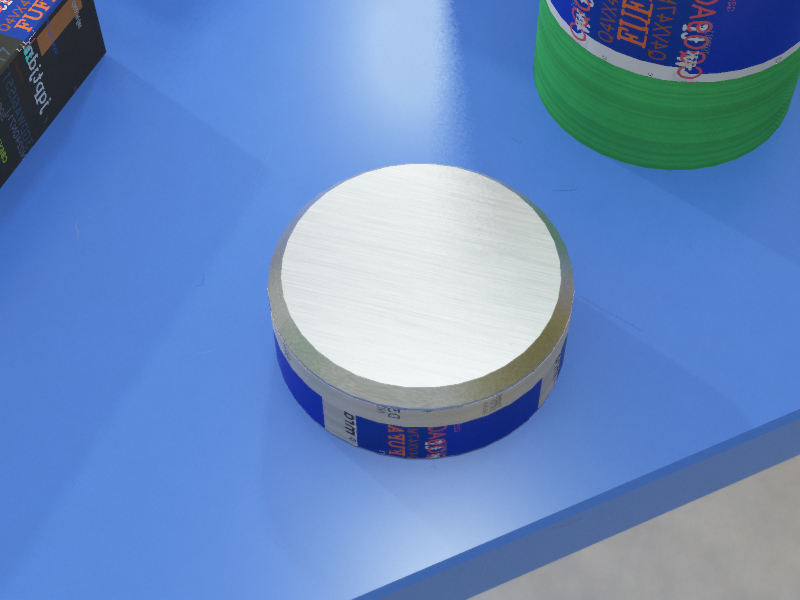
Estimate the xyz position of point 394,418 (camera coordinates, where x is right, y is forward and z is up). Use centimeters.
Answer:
(-0.1, 36.1, -3.1)

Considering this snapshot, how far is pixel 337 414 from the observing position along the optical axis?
0.37 metres

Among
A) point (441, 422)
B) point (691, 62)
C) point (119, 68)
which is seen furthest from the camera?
point (119, 68)

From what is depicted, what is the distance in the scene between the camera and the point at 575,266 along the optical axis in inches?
16.61

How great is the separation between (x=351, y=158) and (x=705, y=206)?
0.12 metres

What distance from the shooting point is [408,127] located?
0.46m

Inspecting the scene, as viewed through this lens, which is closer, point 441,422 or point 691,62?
point 441,422

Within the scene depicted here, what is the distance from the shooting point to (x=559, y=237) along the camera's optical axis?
0.39 metres

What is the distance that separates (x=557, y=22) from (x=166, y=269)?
14.4 cm

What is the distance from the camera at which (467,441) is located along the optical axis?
0.37 metres

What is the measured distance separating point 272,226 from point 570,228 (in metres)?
0.09

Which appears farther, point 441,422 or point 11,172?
point 11,172

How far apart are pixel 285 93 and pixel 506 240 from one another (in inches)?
4.72

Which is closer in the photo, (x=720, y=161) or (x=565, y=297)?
(x=565, y=297)

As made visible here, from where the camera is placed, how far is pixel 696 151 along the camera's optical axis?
0.44 meters

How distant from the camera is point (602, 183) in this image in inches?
17.38

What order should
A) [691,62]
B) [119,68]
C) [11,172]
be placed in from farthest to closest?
[119,68] → [11,172] → [691,62]

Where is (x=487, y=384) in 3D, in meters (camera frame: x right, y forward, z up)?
(0.023, 0.358, -0.022)

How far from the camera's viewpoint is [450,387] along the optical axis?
35.6cm

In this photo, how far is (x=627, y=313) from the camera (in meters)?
0.41

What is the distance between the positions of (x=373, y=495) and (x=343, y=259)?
65 millimetres

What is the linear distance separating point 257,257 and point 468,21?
0.411 feet

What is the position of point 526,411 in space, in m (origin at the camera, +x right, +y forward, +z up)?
(0.035, 0.379, -0.031)
